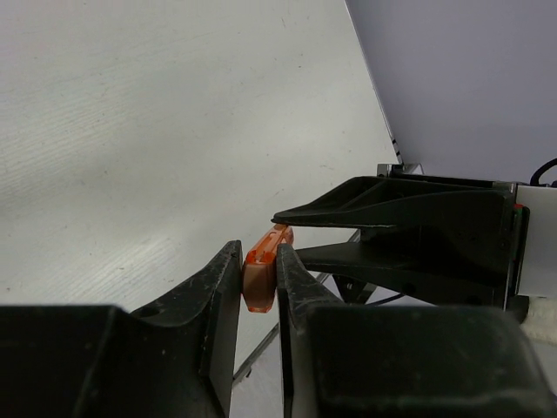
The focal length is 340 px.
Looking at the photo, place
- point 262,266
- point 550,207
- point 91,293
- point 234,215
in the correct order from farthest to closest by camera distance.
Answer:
1. point 234,215
2. point 91,293
3. point 550,207
4. point 262,266

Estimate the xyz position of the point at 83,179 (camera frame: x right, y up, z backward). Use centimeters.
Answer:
(-18.3, 3.2, -33.0)

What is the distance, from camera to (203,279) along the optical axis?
10.7cm

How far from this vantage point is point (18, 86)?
0.297 meters

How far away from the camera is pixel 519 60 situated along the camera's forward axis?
567 mm

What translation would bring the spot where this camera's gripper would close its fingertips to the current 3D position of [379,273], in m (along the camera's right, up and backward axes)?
(0.067, -0.019, -0.048)

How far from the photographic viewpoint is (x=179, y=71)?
0.401 meters

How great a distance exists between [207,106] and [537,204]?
0.357 m

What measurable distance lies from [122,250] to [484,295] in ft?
1.046

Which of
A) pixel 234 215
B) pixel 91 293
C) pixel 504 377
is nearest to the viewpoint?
pixel 504 377

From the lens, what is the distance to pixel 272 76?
500mm

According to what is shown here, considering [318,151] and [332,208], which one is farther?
[318,151]

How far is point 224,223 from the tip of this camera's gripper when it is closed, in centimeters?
29.3

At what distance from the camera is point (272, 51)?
50.1 cm

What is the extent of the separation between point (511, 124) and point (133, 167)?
2.163 ft

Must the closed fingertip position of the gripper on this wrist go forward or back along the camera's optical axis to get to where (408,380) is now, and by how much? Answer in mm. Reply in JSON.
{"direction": "back", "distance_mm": 113}

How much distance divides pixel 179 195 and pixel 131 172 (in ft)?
0.195

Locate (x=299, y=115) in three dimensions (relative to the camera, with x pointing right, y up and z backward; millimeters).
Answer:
(44, 152, -537)

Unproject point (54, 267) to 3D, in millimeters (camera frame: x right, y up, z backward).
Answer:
(-201, -51, -312)

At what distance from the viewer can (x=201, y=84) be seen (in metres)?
0.421

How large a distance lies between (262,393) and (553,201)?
16.69 inches

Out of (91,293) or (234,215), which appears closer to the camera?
(91,293)

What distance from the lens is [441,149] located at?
73.3 cm

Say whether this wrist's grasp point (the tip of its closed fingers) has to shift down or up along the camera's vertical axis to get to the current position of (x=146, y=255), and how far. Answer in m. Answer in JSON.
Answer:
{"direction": "down", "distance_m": 0.030}

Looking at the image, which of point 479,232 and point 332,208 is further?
point 332,208

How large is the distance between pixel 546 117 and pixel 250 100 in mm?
523

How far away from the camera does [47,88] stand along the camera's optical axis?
1.023ft
